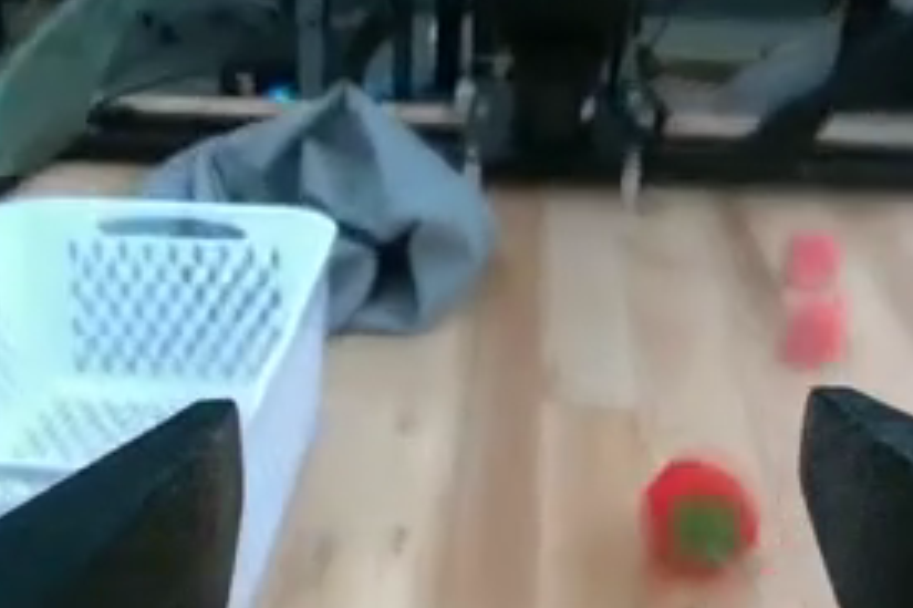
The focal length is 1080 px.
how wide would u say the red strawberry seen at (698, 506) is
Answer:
~0.036 metres
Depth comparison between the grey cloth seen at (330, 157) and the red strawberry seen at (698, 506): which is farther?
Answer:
The grey cloth
